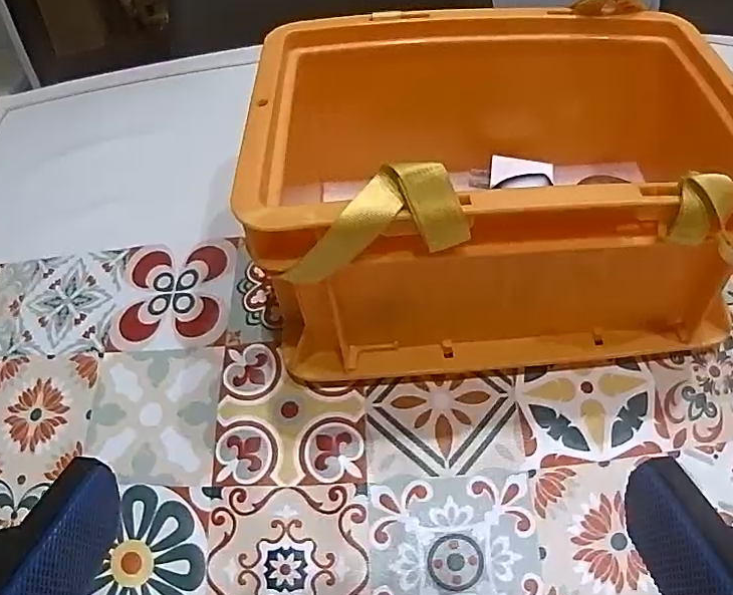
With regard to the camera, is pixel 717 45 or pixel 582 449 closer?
pixel 582 449

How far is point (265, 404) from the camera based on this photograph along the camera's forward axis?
1.223 feet

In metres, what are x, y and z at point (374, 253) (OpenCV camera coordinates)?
(0.003, -0.020, 0.283)

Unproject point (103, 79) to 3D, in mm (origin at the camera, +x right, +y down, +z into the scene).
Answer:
(-307, -253, 644)

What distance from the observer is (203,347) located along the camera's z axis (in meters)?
0.403

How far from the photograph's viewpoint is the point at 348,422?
14.26 inches

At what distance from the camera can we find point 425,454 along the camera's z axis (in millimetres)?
345

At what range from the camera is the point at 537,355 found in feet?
1.178

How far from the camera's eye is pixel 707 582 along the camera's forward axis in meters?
0.074

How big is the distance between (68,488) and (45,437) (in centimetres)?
32.6

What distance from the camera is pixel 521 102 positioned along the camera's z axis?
413 millimetres

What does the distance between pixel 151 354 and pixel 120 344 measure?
2.8cm

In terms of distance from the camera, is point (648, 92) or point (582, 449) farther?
point (648, 92)

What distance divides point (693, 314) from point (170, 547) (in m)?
0.338

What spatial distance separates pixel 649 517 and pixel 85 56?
133.7cm

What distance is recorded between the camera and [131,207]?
498 mm

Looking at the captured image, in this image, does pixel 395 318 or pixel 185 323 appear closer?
pixel 395 318

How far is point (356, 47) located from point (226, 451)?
267 millimetres

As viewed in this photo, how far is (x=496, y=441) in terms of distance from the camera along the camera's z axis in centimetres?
34.5

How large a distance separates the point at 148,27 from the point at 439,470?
115.3cm

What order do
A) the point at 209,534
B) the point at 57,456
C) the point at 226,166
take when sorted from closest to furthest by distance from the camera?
the point at 209,534
the point at 57,456
the point at 226,166

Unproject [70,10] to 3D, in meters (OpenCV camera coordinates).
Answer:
(-0.602, -0.580, 1.053)

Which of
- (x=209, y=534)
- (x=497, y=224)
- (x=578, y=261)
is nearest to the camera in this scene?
(x=497, y=224)
